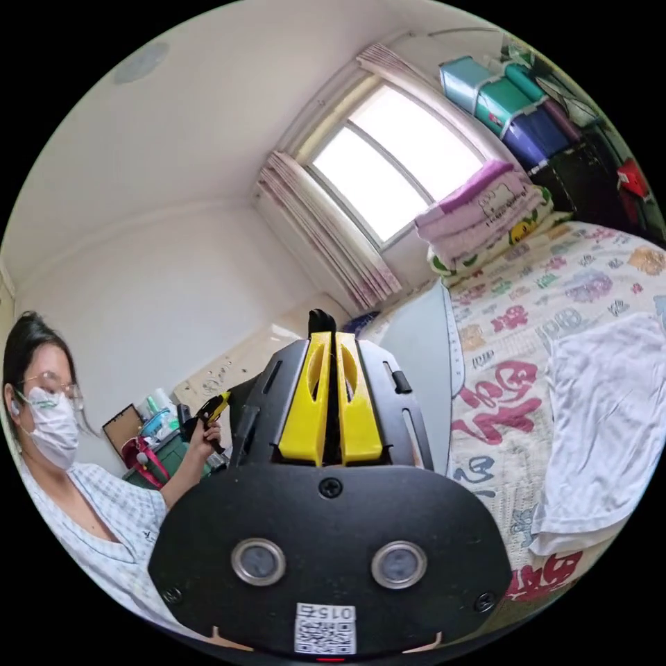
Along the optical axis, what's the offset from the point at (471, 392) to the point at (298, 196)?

6.2 ft.

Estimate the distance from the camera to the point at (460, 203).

3.7 ft, roughly.

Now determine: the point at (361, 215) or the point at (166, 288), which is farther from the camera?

The more distant is the point at (361, 215).

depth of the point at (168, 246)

About 6.6 ft.

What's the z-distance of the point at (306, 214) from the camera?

The camera is 8.4 ft from the point at (306, 214).

